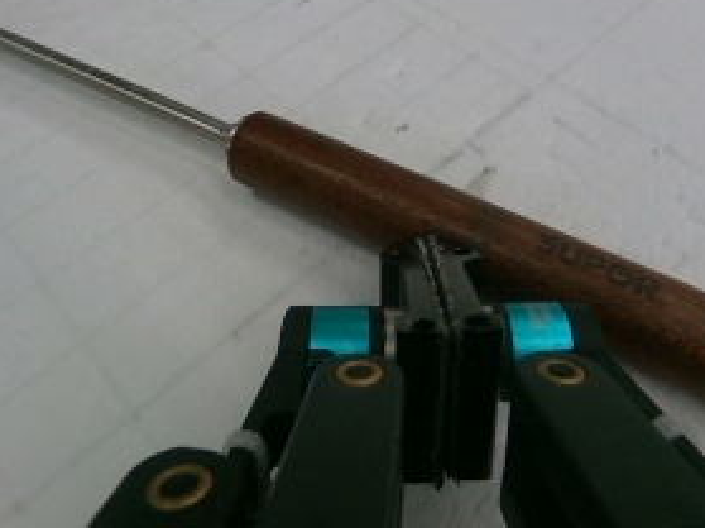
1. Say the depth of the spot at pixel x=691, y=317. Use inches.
I'd estimate 3.3in.
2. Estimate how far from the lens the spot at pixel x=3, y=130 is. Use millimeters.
The spot at pixel x=3, y=130 sits about 145mm away.
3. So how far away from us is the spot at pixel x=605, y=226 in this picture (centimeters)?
Somewhere near 11.7cm.
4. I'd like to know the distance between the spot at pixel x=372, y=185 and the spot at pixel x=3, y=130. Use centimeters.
About 10.7cm apart.
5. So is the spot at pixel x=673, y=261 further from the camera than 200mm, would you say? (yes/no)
no
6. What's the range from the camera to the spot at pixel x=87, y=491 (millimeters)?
Roughly 98mm.
